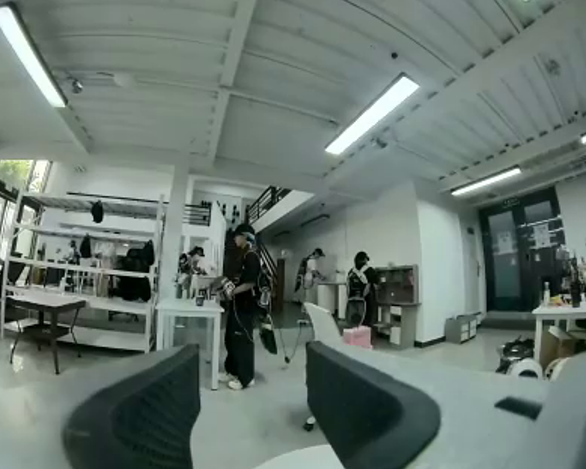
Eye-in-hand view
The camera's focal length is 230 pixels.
### Compute the depth of the spot at [270, 86] in camera coordinates. (Unit: m) Just the number.
2.11

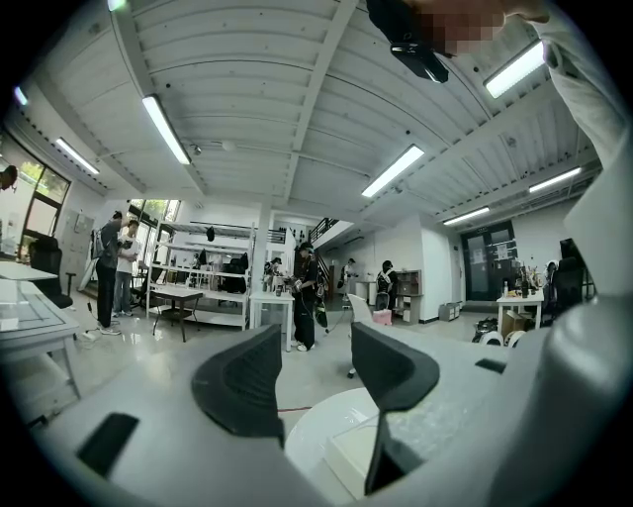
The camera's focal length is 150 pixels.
### Compute the depth of the spot at [362, 318] in camera coordinates. (Unit: m) Just the number.
1.43

